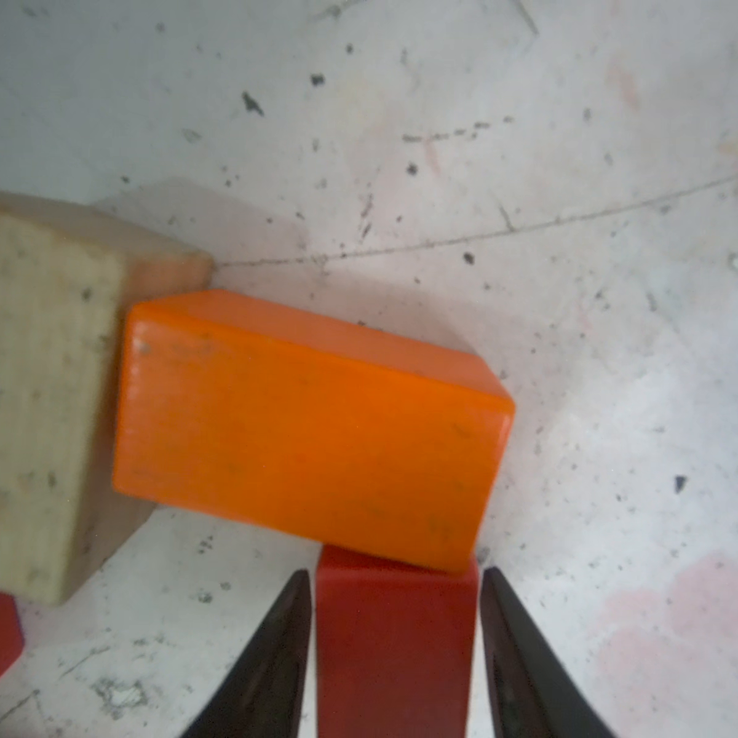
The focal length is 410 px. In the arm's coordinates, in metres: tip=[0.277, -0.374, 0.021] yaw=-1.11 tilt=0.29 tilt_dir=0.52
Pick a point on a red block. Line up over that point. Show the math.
Red block: at (393, 638)
Spot straight below the gripper: (397, 594)
Offset right in the image ~ 0.000 m
Offset up in the image ~ 0.009 m (measured parallel to the ground, though from here the point appears below the landing spot)
Image right, in the arm's axes = (cos(yaw), sin(yaw)) = (cos(-1.11), sin(-1.11)) = (0.445, -0.896)
Image up, in the arm's axes = (-sin(yaw), cos(yaw)) = (0.896, 0.445)
Move = offset right * image right + offset up * image up = 0.000 * (0.445, -0.896) + 0.009 * (0.896, 0.445) = (0.008, 0.004) m
Goal = tip + move = (0.277, -0.374) + (0.008, 0.004) = (0.285, -0.370) m
Distance to move = sqrt(0.008**2 + 0.004**2) = 0.009 m
Lined up to begin with (within 0.02 m)? 0.009 < 0.02, so yes
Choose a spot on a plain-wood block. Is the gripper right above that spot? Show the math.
Plain-wood block: at (6, 395)
Spot straight below the gripper: (397, 594)
Offset right in the image ~ -0.059 m
Offset up in the image ~ 0.050 m
Image right, in the arm's axes = (cos(yaw), sin(yaw)) = (cos(-1.11), sin(-1.11)) = (0.445, -0.896)
Image up, in the arm's axes = (-sin(yaw), cos(yaw)) = (0.896, 0.445)
Move = offset right * image right + offset up * image up = -0.059 * (0.445, -0.896) + 0.050 * (0.896, 0.445) = (0.019, 0.075) m
Goal = tip + move = (0.277, -0.374) + (0.019, 0.075) = (0.296, -0.299) m
Distance to move = sqrt(0.019**2 + 0.075**2) = 0.077 m
Lined up (within 0.02 m)? 0.077 >= 0.02, so no
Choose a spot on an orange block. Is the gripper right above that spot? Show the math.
Orange block: at (307, 435)
Spot straight below the gripper: (397, 594)
Offset right in the image ~ -0.014 m
Offset up in the image ~ 0.045 m
Image right, in the arm's axes = (cos(yaw), sin(yaw)) = (cos(-1.11), sin(-1.11)) = (0.445, -0.896)
Image up, in the arm's axes = (-sin(yaw), cos(yaw)) = (0.896, 0.445)
Move = offset right * image right + offset up * image up = -0.014 * (0.445, -0.896) + 0.045 * (0.896, 0.445) = (0.034, 0.033) m
Goal = tip + move = (0.277, -0.374) + (0.034, 0.033) = (0.311, -0.341) m
Distance to move = sqrt(0.034**2 + 0.033**2) = 0.047 m
Lined up (within 0.02 m)? 0.047 >= 0.02, so no
